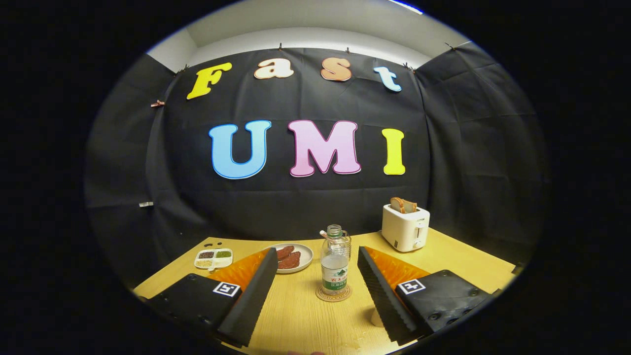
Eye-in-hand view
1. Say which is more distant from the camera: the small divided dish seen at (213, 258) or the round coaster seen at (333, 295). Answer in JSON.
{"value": "small divided dish"}
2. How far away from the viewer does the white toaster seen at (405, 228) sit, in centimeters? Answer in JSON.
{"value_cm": 46.1}
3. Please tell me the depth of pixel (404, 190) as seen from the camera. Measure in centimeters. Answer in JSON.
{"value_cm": 83.7}
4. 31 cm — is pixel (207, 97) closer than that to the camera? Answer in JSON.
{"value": false}
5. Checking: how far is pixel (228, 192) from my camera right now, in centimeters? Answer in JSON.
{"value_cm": 64.6}
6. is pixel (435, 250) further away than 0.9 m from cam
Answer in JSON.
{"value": false}
